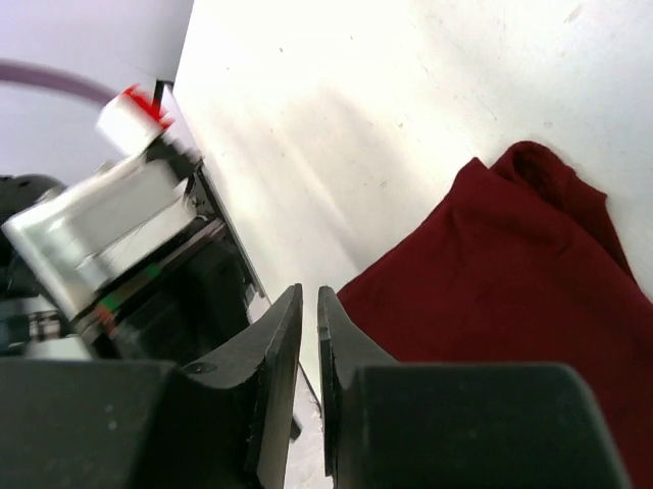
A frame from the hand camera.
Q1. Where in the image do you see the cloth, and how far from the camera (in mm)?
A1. [510, 275], 214 millimeters

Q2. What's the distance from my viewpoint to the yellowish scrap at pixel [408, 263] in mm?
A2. I don't see the yellowish scrap anywhere in the frame.

